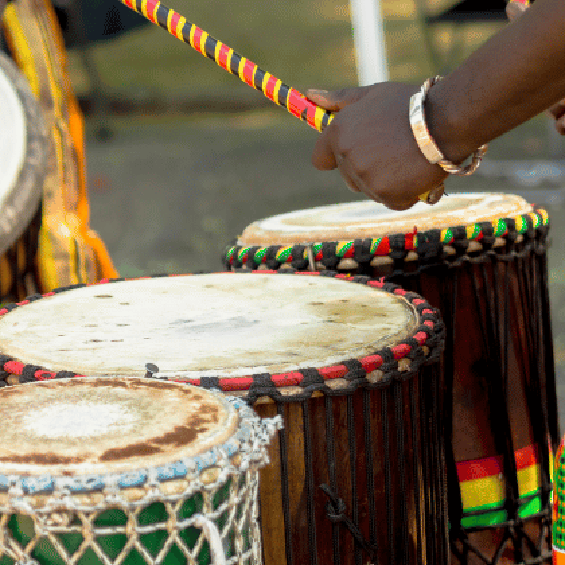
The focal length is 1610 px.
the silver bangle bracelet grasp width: 68 millimetres
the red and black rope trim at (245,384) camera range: 1158 millimetres
